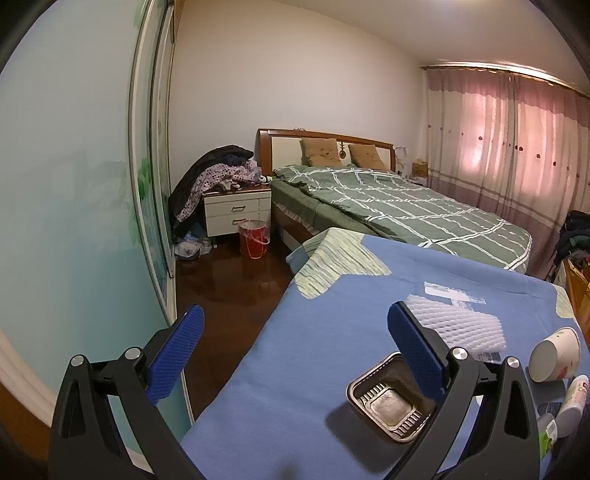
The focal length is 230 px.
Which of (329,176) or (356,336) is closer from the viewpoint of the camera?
(356,336)

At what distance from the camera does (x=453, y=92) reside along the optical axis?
2099 millimetres

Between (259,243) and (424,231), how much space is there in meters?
1.229

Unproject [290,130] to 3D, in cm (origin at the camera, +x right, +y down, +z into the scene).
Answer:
(-2.3, -116.1, 212.1)

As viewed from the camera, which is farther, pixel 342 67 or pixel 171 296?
pixel 342 67

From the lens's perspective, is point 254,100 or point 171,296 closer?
point 171,296

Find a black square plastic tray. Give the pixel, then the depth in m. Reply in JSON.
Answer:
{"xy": [391, 403], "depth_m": 0.144}

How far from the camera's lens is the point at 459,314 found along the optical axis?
217mm

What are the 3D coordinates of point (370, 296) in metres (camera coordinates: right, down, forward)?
(0.101, 0.068, 0.279)

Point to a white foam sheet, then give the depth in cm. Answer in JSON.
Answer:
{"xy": [461, 321], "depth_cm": 20.6}

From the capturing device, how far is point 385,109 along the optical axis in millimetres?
2490

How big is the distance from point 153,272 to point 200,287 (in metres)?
0.787

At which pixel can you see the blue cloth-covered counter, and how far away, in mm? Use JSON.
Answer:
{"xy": [302, 355], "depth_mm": 197}

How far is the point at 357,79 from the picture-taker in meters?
2.165

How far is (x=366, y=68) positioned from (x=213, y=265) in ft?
9.524

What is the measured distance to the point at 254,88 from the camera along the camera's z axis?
5.970 feet

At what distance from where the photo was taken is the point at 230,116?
6.086 feet

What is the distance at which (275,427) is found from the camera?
128 mm

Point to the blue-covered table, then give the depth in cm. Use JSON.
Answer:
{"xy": [313, 332], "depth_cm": 22.3}

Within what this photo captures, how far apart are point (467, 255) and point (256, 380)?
101.8 cm

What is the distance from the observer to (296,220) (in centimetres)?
164.6
